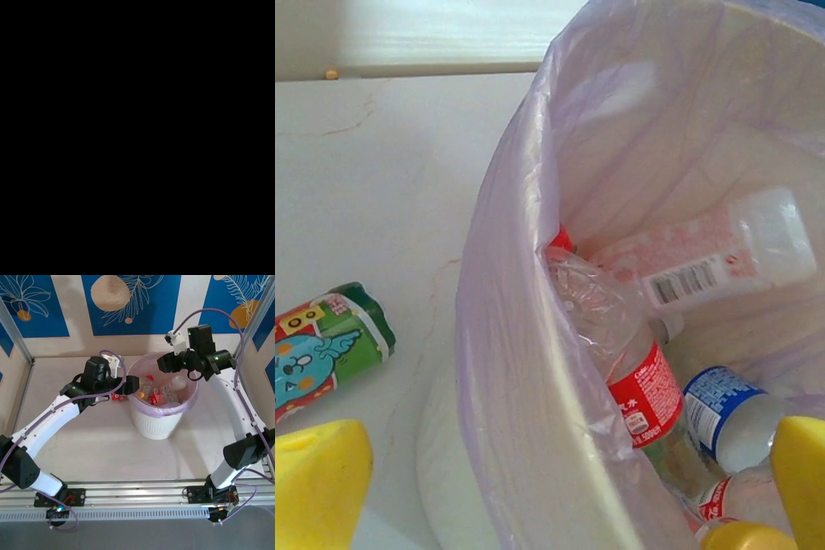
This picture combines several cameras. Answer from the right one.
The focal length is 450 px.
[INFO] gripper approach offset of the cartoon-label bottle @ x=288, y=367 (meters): 0.15
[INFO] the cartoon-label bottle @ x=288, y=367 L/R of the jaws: left
